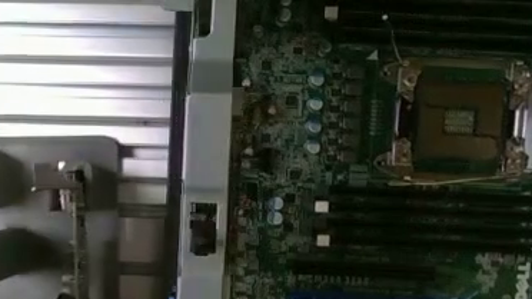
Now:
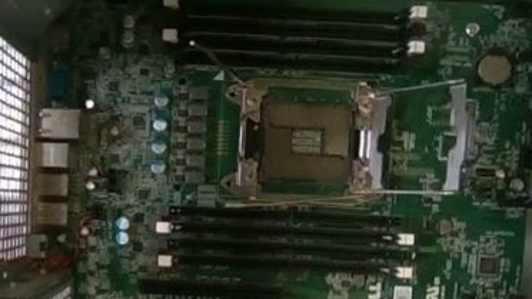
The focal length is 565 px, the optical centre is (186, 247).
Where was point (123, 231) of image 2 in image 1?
[278, 210]
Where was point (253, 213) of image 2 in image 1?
[405, 193]
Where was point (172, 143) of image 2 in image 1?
[324, 123]
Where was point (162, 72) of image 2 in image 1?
[316, 51]
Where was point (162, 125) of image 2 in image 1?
[318, 104]
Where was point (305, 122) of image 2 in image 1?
[458, 102]
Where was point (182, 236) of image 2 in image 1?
[332, 216]
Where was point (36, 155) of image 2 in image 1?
hidden
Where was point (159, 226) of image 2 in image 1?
[317, 205]
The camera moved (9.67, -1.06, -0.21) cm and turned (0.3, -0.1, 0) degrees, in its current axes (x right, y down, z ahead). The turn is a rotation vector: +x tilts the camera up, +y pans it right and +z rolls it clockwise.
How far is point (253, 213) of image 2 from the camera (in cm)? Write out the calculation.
In image 1: (405, 193)
Lens distortion: small
With the camera's turn undone = (405, 193) rotated by (-0.3, 0.1, 0) degrees = (406, 196)
Shift in x = 406 - 253 = 153 px
Pixels from centre = 406 - 186 = 220 px
Depth = (focal length × move right - pixels from centre × move ahead) / shift = (565 × 9.67 - 220 × (-0.21)) / 153 = (5463.55 - (-46.2)) / 153 = 5509.75 / 153 = 36.0 cm
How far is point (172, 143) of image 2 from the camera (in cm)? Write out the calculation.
In image 1: (324, 123)
Lens distortion: small
With the camera's turn undone = (324, 123) rotated by (-0.3, 0.1, 0) degrees = (325, 126)
Shift in x = 325 - 172 = 153 px
Pixels from centre = 325 - 186 = 139 px
Depth = (focal length × move right - pixels from centre × move ahead) / shift = (565 × 9.67 - 139 × (-0.21)) / 153 = (5463.55 - (-29.19)) / 153 = 5492.74 / 153 = 35.9 cm
